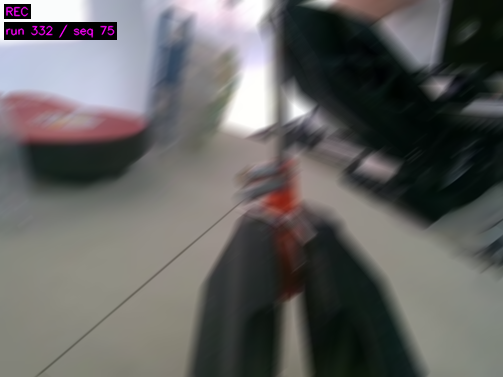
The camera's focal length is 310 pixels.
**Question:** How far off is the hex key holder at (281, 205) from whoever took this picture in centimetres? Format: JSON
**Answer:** {"answer_cm": 8.9}

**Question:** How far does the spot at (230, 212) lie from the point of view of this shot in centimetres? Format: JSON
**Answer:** {"answer_cm": 42.9}

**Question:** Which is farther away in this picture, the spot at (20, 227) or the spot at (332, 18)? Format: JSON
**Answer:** {"answer": "spot at (20, 227)"}

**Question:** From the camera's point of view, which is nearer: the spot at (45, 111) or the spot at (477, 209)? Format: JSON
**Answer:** {"answer": "spot at (477, 209)"}

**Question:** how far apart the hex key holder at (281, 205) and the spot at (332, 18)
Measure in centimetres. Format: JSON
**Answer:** {"answer_cm": 5.6}

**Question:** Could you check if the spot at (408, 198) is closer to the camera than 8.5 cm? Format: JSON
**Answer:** {"answer": false}

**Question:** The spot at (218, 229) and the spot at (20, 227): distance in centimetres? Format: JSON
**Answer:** {"answer_cm": 21.7}

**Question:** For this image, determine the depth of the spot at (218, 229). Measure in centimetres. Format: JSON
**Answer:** {"answer_cm": 38.8}

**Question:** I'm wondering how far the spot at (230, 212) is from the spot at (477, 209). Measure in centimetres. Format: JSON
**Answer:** {"answer_cm": 33.2}

